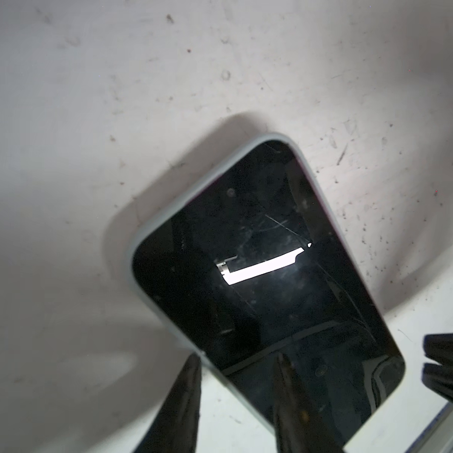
The phone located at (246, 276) relative to the end effector axis, up/down, as seen from the wrist camera? Spell it out. Up by one inch
